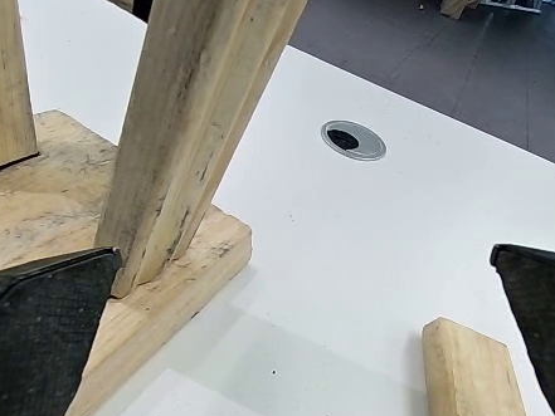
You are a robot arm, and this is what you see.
**Question:** What margin of depth does the point at (274, 324) have over the point at (214, 21)? Give it in m. Round it.
**Answer:** The distance from the camera to the point at (274, 324) exceeds that to the point at (214, 21) by 0.09 m.

**Question:** The point at (423, 362) and the point at (76, 371): which of them is farther from the lens?
**Answer:** Given the point at (423, 362) and the point at (76, 371), the farther one from the lens is the point at (423, 362).

**Question:** I want to know how far the point at (311, 377) is from the camera. Give it in m. Round it.
**Answer:** The range from the camera to the point at (311, 377) is 0.16 m.

**Question:** For this image, determine the depth of the point at (79, 180). Give it in m. Round it.
**Answer:** The depth of the point at (79, 180) is 0.19 m.

**Question:** depth of the point at (188, 33)
Give it in m. Round it.
**Answer:** The point at (188, 33) sits 0.09 m from the camera.

**Question:** Estimate, in the real 3D scene, the distance from the point at (76, 371) to the point at (79, 180). Give it in m. Round it.
**Answer:** Between the point at (76, 371) and the point at (79, 180), the distance is 0.13 m.

